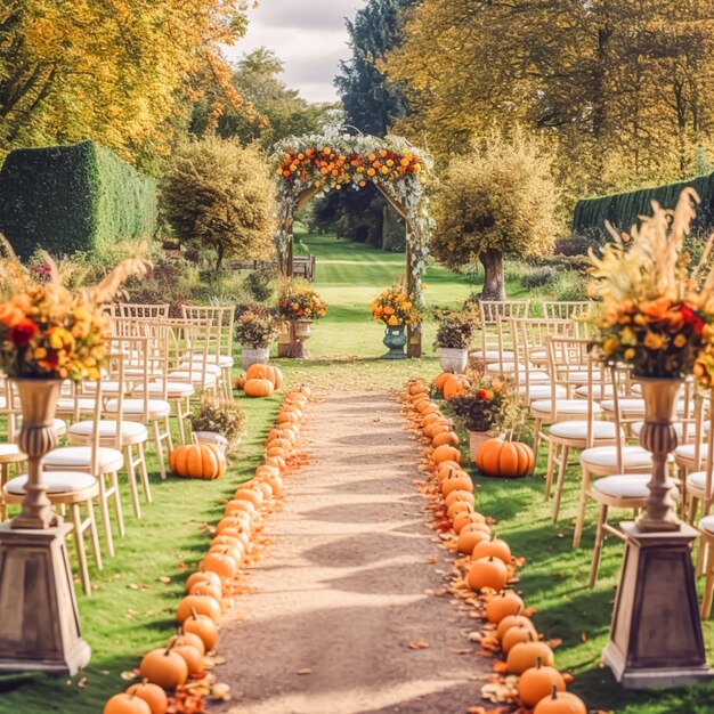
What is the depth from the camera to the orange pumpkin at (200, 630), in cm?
438.7
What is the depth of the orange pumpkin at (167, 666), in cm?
399.6
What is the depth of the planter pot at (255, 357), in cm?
1294.5
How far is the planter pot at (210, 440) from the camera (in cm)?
829.7
